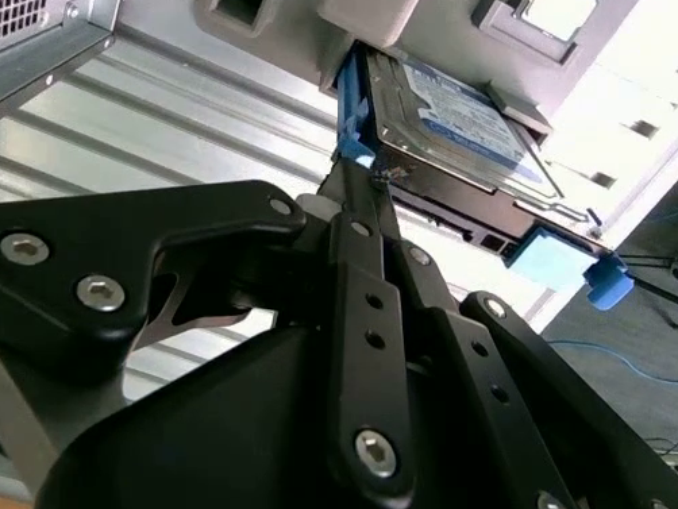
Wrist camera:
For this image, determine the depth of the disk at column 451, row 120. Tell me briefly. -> That's 0.228 m.
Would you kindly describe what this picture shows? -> A black robotic gripper is reaching into an open metal computer case, with its tip at a hard drive held in a blue-ended bracket.
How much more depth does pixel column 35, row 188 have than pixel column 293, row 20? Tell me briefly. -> About 0.066 m further away.
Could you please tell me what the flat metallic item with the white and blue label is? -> It is a hard disk drive.
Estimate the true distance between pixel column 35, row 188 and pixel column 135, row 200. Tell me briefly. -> 0.319 m or so.
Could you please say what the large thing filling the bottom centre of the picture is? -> It is a black mechanical gripper with jointed linkages and silver screws.
